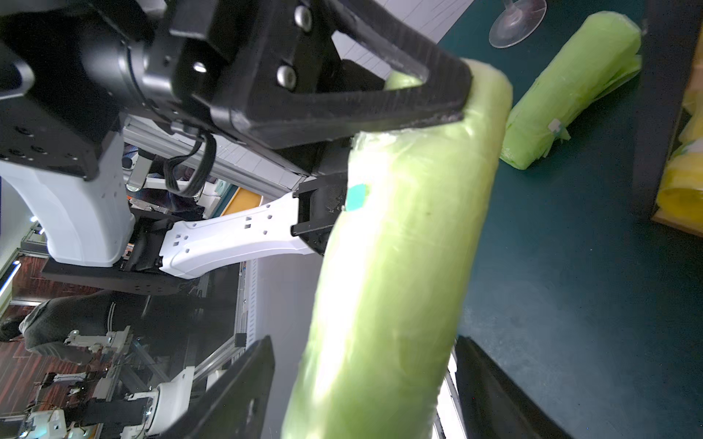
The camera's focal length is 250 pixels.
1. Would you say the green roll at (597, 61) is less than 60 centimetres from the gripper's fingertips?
yes
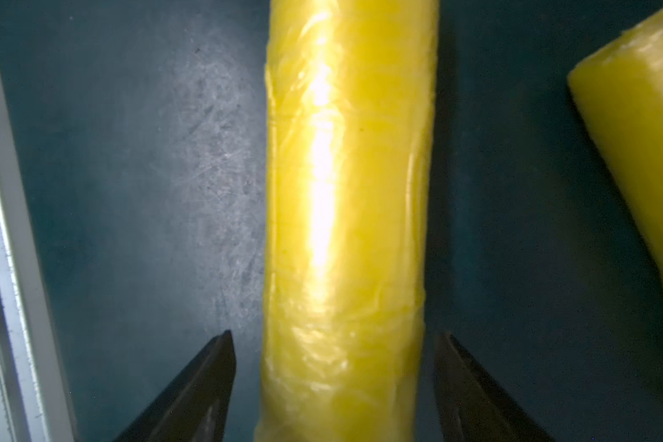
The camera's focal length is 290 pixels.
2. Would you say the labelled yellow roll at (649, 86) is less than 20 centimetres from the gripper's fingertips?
yes
